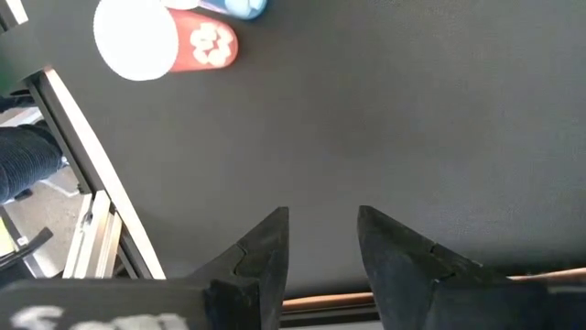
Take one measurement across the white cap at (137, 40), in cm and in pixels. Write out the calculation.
True size ≈ 2.7 cm
Edge pixels: (95, 40), (178, 40)
Size in the image = 178 − 95 = 83 px
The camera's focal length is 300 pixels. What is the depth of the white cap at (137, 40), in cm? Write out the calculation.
Depth = focal length × true size / size in the image = 300 × 2.7 / 83 = 9.8 cm
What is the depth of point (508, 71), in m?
0.127
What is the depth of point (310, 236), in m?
0.176
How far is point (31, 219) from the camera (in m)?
1.557
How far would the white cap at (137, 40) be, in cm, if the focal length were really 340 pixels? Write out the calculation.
Depth = focal length × true size / size in the image = 340 × 2.7 / 83 = 11.1 cm
